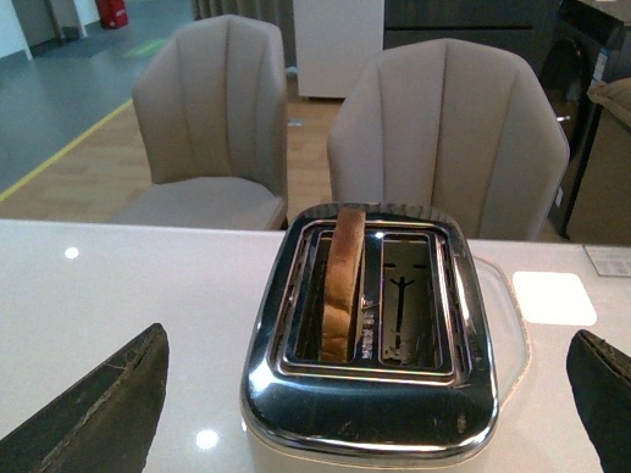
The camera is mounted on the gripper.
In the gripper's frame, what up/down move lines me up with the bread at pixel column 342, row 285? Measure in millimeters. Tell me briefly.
Move the gripper 118 millimeters down.

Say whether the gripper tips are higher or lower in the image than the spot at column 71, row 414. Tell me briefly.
In the image, the gripper tips appear higher than the spot at column 71, row 414.

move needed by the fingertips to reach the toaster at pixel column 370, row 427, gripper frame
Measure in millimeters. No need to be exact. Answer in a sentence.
14 millimeters to the right, 143 millimeters down and 93 millimeters forward to get there.

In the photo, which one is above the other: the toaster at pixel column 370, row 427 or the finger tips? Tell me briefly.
In the photo, the finger tips are above the toaster at pixel column 370, row 427.

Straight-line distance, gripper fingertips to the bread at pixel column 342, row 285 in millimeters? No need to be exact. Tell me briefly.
Roughly 219 millimeters.

